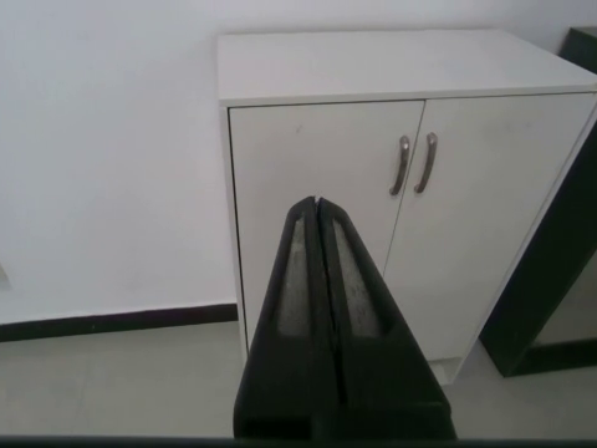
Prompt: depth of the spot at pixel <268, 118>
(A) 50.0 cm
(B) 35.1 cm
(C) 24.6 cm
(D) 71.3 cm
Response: A

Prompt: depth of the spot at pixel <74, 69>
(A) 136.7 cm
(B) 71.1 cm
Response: B

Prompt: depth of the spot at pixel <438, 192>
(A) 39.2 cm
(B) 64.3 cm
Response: B

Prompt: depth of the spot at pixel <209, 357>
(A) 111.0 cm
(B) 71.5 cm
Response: A

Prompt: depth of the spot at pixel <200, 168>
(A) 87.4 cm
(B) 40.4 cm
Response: A

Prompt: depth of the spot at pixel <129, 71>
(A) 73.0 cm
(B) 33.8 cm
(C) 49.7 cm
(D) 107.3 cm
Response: A

